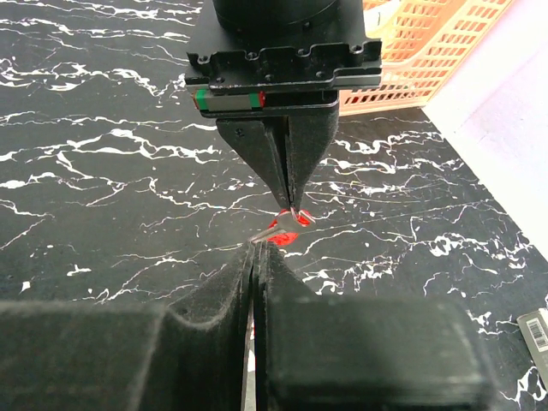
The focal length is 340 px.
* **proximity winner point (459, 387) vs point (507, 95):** point (459, 387)
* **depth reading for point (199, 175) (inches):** 14.1
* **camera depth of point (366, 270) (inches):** 14.0
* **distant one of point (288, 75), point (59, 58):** point (59, 58)
